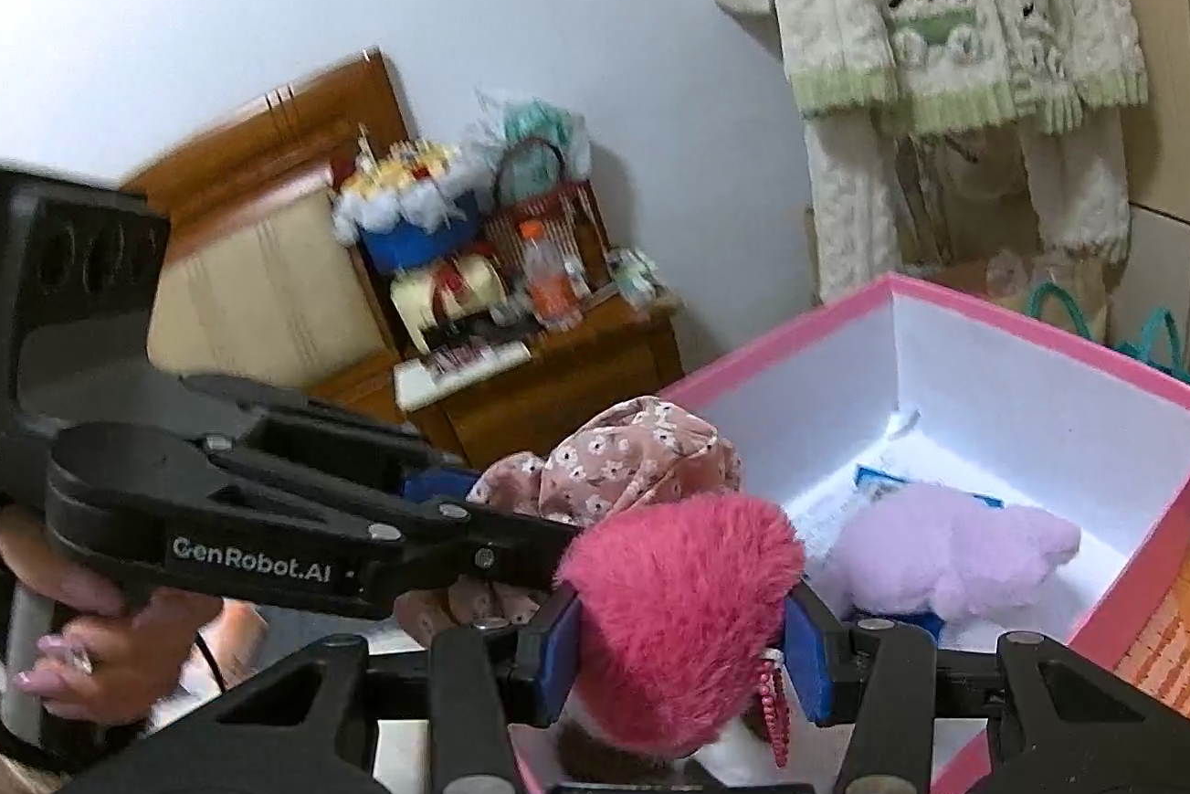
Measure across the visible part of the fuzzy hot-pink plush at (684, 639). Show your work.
Actual span ≈ 5.2 cm
Edges: (674, 501), (693, 754)
Span in the image = √((693 − 674)² + (754 − 501)²) = 254 px
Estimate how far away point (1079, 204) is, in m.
0.910
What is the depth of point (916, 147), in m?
1.233
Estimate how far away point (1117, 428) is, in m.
0.263
